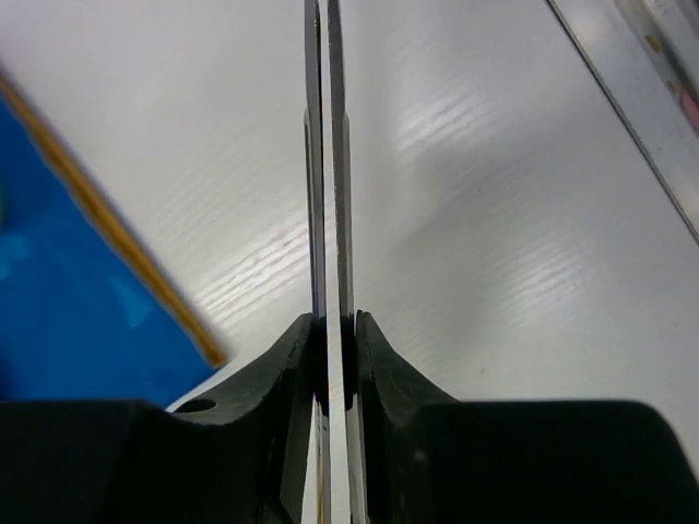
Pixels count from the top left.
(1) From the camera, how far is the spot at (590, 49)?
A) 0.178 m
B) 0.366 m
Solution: A)
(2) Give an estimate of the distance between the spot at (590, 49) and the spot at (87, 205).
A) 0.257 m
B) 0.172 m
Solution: A)
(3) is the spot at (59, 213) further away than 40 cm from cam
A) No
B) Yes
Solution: A)
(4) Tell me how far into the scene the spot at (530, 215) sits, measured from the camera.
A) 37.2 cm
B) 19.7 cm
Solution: B)
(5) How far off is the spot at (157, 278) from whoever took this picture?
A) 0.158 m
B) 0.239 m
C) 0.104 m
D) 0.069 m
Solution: B)
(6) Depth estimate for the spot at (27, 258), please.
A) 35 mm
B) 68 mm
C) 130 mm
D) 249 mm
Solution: D)
